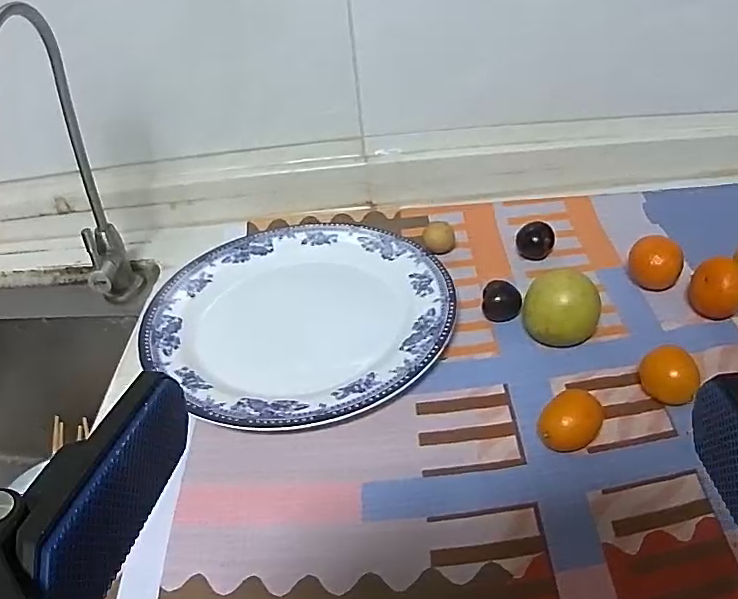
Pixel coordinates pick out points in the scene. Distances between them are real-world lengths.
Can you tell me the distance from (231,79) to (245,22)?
0.169ft

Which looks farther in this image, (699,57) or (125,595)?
(699,57)

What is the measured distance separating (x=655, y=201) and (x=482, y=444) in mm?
300

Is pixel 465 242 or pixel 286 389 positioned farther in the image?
pixel 465 242

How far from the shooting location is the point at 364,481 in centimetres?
31.1

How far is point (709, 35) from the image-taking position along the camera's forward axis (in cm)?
45.4

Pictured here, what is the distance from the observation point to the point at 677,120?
0.51m

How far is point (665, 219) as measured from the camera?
0.47m

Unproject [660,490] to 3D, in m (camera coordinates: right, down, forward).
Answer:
(0.142, 0.101, 0.275)

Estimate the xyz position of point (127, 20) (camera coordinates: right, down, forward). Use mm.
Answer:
(-212, -226, 455)

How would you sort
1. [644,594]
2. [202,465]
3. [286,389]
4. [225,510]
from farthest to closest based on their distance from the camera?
[286,389], [202,465], [225,510], [644,594]

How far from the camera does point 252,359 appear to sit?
1.290ft

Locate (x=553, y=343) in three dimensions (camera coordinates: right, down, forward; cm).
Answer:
(11.2, 2.9, 36.7)

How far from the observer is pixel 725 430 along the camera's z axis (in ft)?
0.30

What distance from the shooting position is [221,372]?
0.39 meters

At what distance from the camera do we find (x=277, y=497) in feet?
1.01

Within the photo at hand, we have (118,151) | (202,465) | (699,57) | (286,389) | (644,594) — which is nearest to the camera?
(644,594)

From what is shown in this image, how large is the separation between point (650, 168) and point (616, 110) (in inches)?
2.58

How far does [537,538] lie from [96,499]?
237mm

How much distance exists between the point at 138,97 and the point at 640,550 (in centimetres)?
50.5

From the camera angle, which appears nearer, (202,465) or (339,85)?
(202,465)

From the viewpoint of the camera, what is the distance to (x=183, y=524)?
298mm

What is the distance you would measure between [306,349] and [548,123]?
11.68 inches
